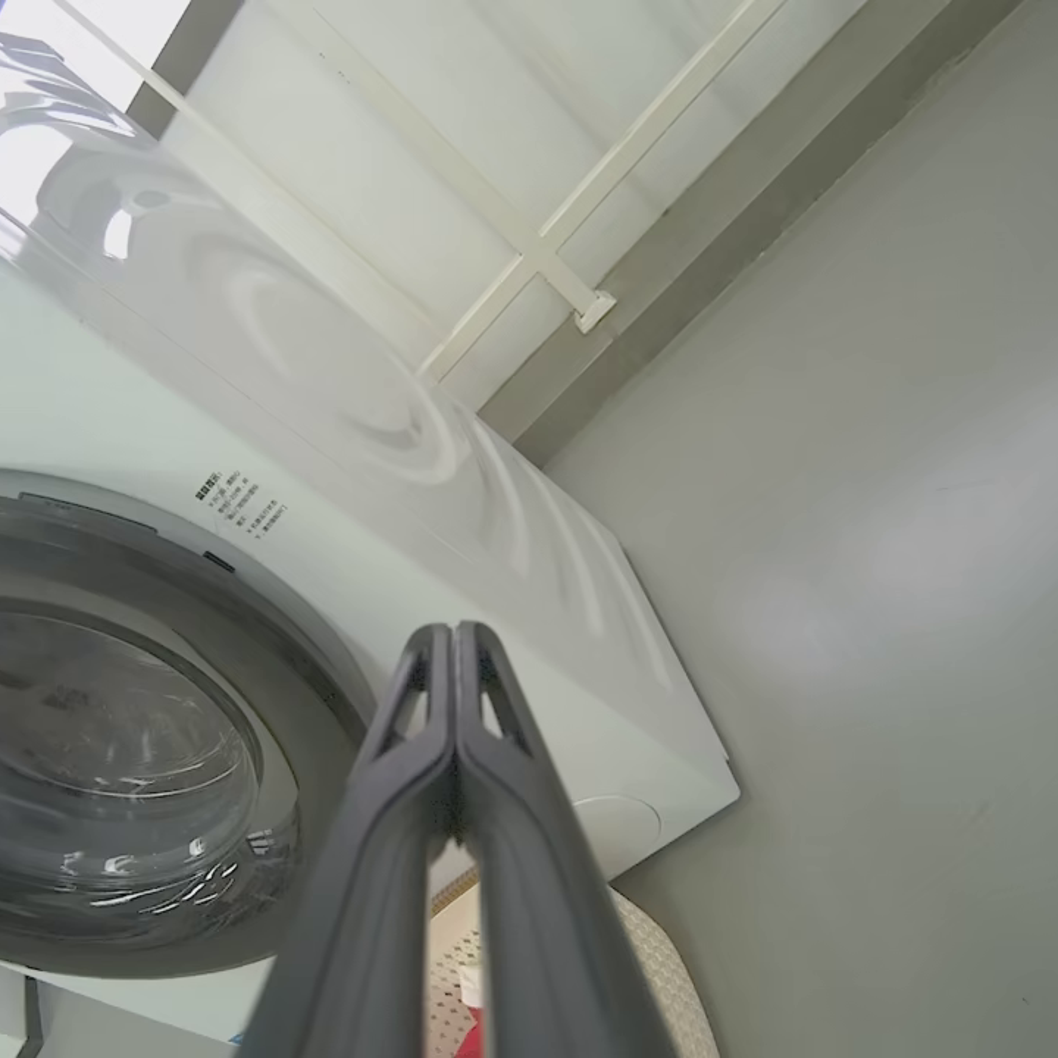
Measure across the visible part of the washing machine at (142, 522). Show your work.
True size ≈ 64.3 cm
Edge pixels: (7, 963), (238, 215)
Apparent size = √((238 − 7)² + (963 − 215)²) = 783 px
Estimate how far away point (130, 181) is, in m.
0.531
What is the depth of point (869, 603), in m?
0.618
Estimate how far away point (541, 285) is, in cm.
123.3
